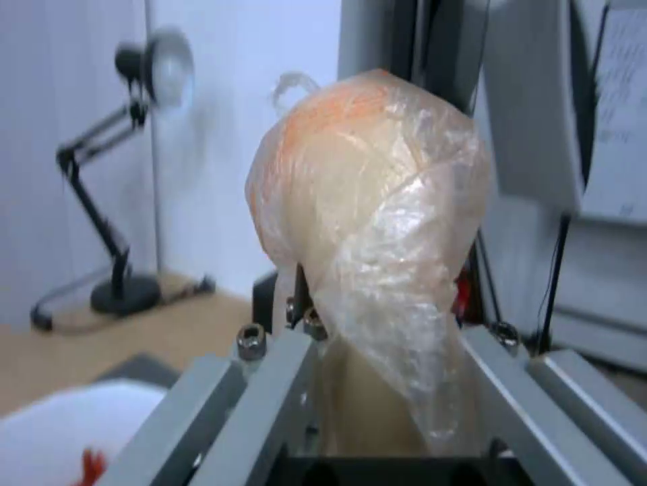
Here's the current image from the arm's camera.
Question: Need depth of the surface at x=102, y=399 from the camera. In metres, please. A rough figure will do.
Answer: 0.38 m

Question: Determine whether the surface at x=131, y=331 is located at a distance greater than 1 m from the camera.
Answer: nope

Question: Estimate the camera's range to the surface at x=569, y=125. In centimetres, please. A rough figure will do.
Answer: 124 cm

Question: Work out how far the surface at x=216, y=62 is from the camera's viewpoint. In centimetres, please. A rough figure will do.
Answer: 76 cm

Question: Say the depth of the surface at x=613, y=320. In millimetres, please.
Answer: 2244 mm

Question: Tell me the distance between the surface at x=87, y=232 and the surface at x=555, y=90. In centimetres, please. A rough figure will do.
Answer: 169 cm

